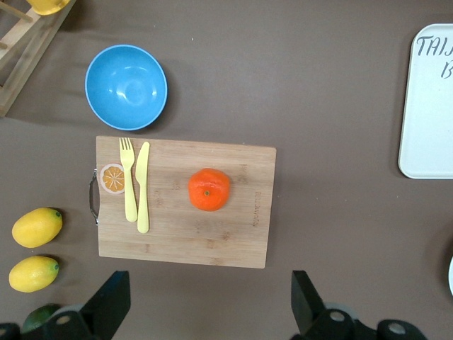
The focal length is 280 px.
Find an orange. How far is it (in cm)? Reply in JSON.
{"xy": [208, 184], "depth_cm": 44.9}
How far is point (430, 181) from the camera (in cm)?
50.8
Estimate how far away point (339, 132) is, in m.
0.496
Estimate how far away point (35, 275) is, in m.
0.500
